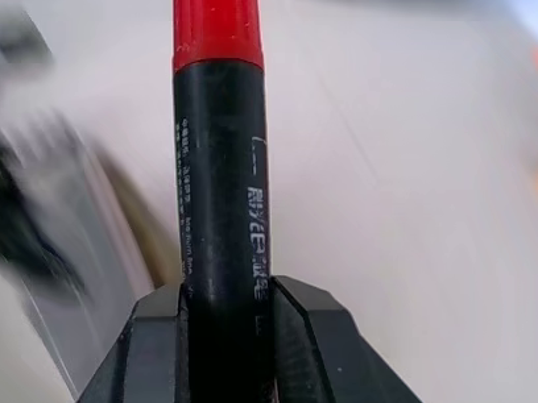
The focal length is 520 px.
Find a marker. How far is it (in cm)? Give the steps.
Position in the image: (222, 254)
Edge pixels: (182, 254), (269, 251)
Size in pixels = √((269 - 182)² + (254 - 251)²) = 87 px
True size ≈ 1.6 cm
Distance = focal length · true size / size in pixels = 520 · 1.6 / 87 = 9.6 cm
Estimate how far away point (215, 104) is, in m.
0.092
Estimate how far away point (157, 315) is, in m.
0.080
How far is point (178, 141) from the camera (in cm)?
9.8
